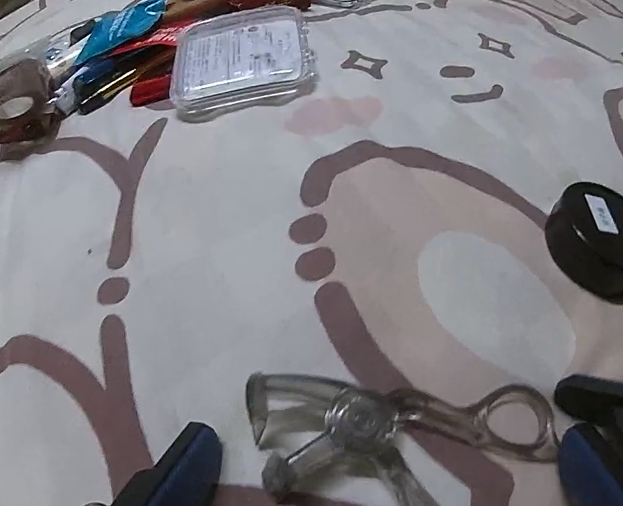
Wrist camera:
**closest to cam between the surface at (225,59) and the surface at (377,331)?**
The surface at (377,331)

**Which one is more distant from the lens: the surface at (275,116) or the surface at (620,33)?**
The surface at (620,33)

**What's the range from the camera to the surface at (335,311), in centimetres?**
12.6cm

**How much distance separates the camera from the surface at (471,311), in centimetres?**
12.2cm

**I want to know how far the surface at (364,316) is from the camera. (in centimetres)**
12.4cm

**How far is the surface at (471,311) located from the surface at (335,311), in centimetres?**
4.4cm

